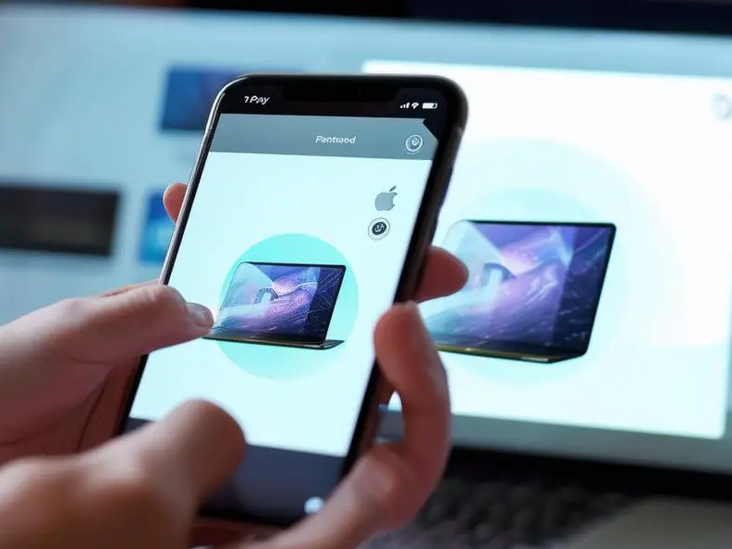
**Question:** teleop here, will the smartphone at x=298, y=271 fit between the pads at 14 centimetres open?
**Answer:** yes

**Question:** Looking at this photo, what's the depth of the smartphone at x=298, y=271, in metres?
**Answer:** 0.460 metres

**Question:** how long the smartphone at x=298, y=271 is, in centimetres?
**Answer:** 14.2 centimetres

